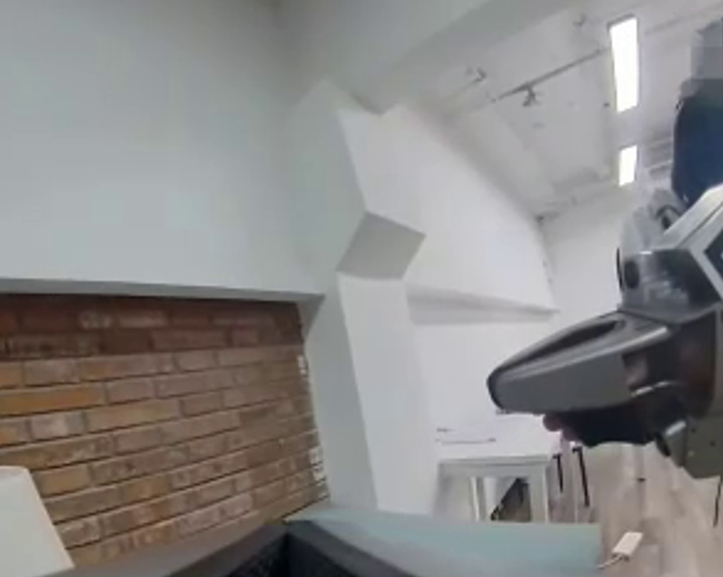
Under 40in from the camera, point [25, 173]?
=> yep
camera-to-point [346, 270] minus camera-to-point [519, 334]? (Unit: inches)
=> -71.0in
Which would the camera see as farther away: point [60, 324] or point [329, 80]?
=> point [329, 80]
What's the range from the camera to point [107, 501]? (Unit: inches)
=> 22.3in
